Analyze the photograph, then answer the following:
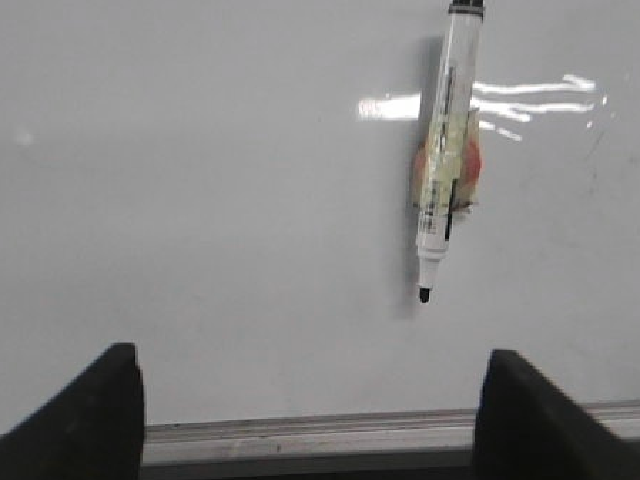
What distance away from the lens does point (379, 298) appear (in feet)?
1.09

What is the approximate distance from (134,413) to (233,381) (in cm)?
23.5

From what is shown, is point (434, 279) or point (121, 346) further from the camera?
point (434, 279)

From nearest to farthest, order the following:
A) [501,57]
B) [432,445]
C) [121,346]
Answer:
[121,346] → [501,57] → [432,445]

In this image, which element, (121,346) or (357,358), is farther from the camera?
(357,358)

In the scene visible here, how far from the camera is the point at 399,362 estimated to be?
33.9 centimetres

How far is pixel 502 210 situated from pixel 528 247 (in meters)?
0.02

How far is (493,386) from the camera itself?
0.11 meters

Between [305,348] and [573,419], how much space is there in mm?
248

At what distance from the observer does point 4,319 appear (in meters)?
0.33

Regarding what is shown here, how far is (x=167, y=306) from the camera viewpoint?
0.33 m

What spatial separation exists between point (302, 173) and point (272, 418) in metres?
0.12

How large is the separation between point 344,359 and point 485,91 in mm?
142

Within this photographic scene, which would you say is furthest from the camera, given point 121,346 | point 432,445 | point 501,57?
point 432,445

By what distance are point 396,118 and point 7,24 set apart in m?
0.18

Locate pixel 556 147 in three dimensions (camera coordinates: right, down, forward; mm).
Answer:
(109, -43, 323)

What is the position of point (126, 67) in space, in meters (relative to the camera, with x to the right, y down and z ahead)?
(-0.089, -0.079, 0.317)

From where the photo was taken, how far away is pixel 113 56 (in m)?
0.32

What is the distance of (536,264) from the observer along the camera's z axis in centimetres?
33.2

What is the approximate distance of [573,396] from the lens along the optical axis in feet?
1.13

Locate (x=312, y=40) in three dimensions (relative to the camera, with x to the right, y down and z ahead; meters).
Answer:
(-0.003, -0.091, 0.317)

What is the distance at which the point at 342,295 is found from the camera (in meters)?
0.33
